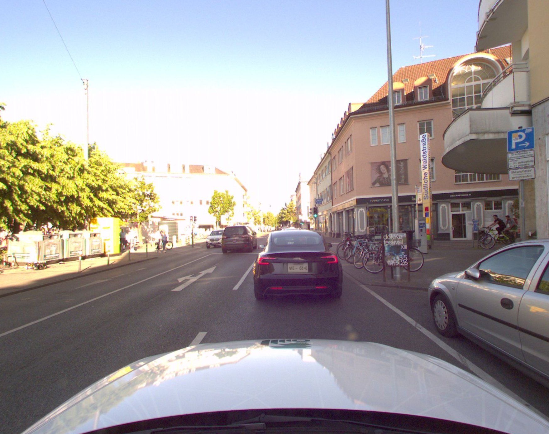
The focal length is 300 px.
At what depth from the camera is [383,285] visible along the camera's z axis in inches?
295

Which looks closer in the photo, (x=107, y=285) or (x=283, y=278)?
(x=283, y=278)

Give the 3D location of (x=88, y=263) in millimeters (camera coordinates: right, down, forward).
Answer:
(-9481, 2347, 15613)

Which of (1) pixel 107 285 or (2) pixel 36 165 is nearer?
(1) pixel 107 285

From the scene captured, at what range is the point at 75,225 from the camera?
59.3 feet

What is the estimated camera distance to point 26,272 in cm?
1250

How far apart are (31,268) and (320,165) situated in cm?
3960

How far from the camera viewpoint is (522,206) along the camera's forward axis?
32.7ft

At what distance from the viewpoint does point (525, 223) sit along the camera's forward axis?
992 cm

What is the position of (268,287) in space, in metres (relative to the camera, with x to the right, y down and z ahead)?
(-0.11, 1.28, 5.51)

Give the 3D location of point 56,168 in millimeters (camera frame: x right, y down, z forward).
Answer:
(-11191, -2437, 15870)

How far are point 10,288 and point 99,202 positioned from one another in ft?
34.0

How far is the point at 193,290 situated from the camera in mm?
7526

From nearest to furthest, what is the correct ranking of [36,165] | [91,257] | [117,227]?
1. [36,165]
2. [91,257]
3. [117,227]

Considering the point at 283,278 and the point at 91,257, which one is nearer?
the point at 283,278

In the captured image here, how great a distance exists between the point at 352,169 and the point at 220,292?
2327cm

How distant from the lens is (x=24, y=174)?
47.5 ft

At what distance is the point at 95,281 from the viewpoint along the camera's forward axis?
405 inches

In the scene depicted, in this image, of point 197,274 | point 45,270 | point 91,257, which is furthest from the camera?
point 91,257

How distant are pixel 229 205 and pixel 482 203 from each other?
37.7m

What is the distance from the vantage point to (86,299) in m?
7.12

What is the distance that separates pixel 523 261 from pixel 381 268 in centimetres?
661

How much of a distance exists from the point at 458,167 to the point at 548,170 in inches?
203
